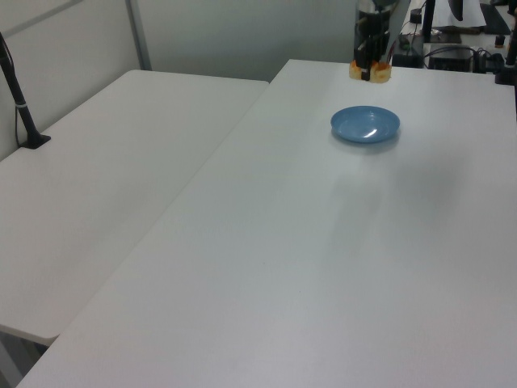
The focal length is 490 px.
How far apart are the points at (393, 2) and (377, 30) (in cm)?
16.8
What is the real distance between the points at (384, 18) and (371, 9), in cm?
4.5
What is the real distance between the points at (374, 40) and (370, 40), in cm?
2.0
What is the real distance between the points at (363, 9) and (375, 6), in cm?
3.1
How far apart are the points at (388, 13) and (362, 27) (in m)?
0.069
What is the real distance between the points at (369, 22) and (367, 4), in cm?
4.5
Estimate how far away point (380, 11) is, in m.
1.177
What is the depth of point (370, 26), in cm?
120.8
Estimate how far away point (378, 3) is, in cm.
106.8
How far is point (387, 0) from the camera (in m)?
1.043
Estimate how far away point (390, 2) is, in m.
1.046
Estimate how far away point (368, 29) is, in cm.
121.5
